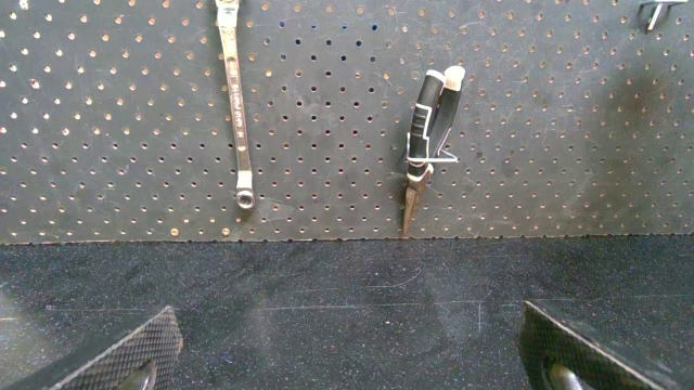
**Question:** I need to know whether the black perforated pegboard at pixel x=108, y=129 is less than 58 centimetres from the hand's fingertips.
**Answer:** yes

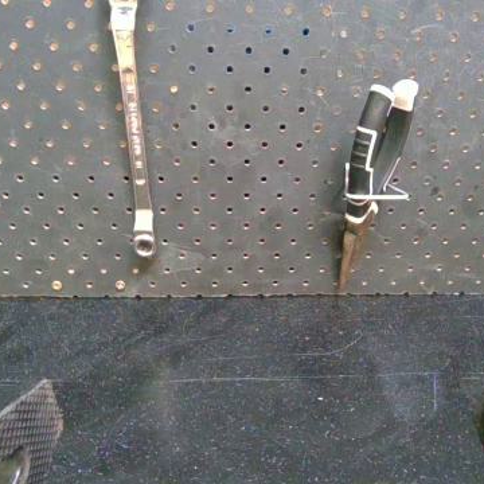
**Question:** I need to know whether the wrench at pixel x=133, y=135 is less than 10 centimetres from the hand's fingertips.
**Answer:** no

